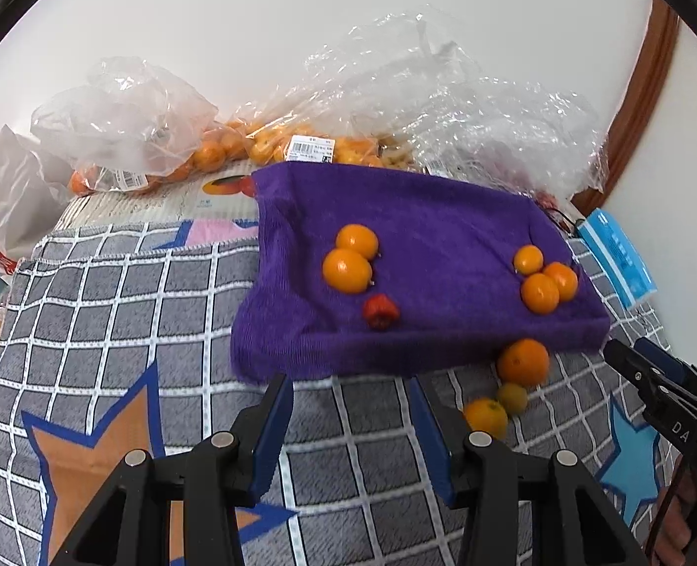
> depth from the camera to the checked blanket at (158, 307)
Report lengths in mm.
about 193 mm
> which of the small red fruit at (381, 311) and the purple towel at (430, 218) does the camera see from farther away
the purple towel
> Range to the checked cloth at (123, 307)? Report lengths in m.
about 0.187 m
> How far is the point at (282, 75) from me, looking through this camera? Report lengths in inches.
about 12.1 in
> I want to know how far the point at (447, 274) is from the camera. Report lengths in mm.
about 269 mm
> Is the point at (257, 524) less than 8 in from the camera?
yep
